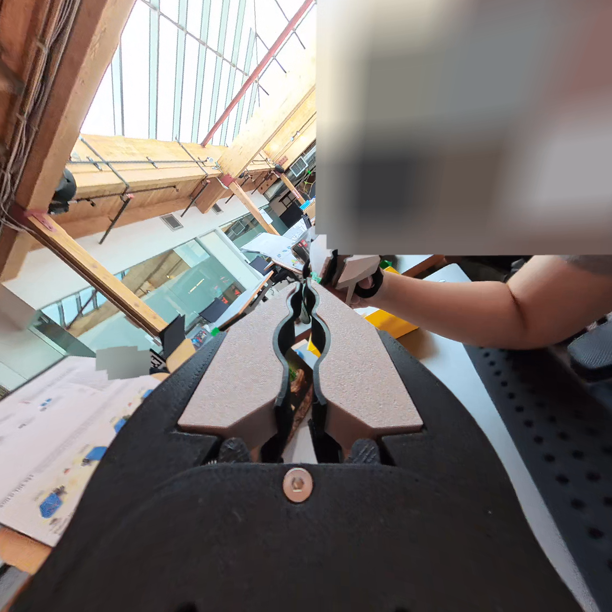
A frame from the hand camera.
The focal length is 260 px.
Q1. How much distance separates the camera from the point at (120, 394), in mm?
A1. 540 millimetres

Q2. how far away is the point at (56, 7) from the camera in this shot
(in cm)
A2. 169.1 centimetres

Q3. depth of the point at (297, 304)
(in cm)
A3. 12.3 centimetres

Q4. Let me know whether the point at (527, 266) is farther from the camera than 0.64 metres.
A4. nope

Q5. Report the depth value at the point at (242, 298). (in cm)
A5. 349.0 centimetres

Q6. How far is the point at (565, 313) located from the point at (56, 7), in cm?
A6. 310.1 centimetres

